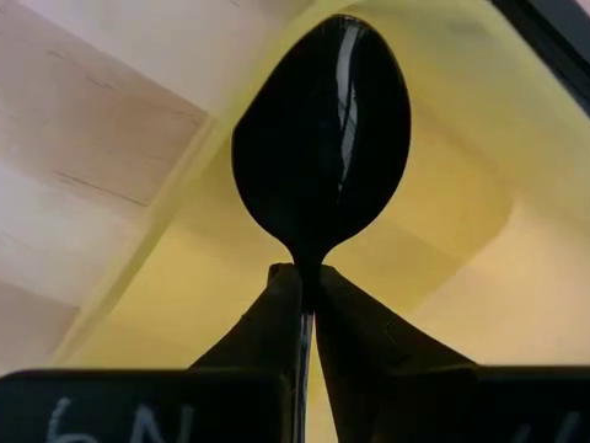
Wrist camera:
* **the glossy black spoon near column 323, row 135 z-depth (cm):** 9.3
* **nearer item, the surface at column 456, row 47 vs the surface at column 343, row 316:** surface at column 343, row 316
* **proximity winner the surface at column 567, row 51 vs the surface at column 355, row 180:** surface at column 355, row 180
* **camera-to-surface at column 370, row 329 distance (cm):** 7.0
